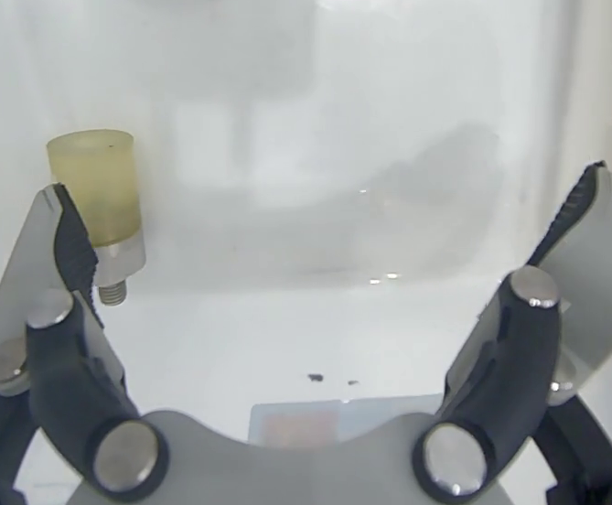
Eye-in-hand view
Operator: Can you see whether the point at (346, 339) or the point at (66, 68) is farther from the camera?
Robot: point at (346, 339)
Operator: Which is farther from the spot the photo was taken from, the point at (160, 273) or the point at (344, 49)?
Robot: point at (160, 273)
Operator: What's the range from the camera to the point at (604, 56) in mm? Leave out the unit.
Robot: 126
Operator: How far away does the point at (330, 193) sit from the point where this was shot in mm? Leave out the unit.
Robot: 155
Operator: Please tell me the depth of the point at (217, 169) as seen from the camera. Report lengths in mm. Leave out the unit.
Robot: 150
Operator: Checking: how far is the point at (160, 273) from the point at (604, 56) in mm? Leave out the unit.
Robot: 173
